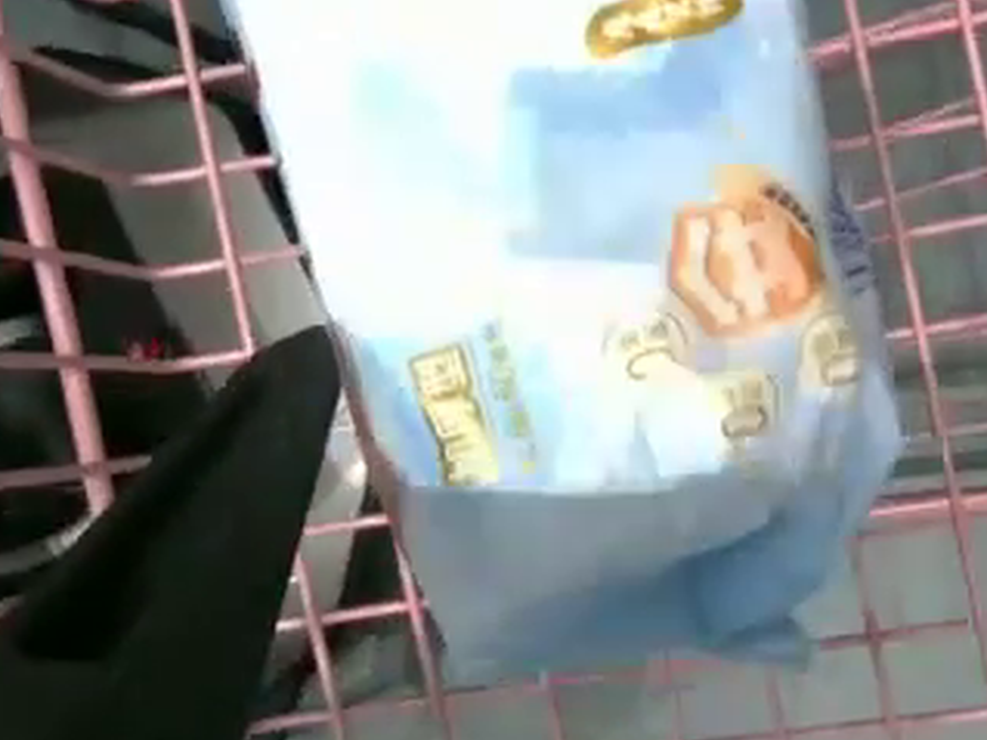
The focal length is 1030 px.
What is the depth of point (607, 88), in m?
0.135
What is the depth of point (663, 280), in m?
0.135
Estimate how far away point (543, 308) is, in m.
0.136
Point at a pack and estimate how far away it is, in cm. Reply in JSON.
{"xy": [583, 246], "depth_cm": 13.5}
